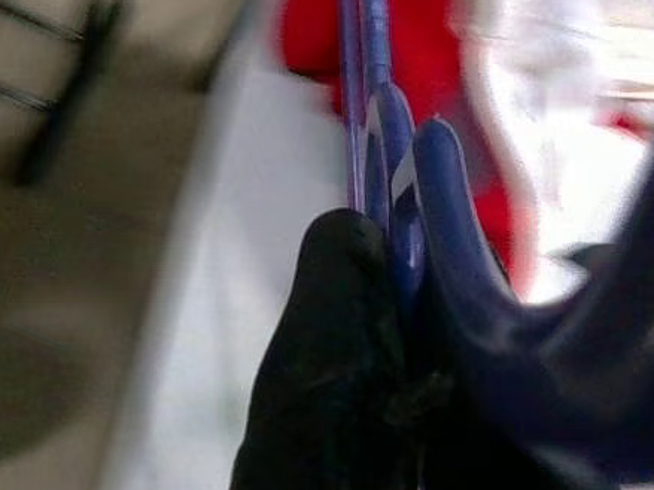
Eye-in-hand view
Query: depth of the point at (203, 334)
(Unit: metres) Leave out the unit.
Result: 0.217
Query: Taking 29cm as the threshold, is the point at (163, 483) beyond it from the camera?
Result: No.
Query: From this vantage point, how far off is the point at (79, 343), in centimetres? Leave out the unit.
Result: 85.6
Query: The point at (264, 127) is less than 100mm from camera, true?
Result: No.
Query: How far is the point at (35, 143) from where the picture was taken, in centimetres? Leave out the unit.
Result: 84.8
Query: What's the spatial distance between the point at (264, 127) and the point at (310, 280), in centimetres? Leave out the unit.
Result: 18.9
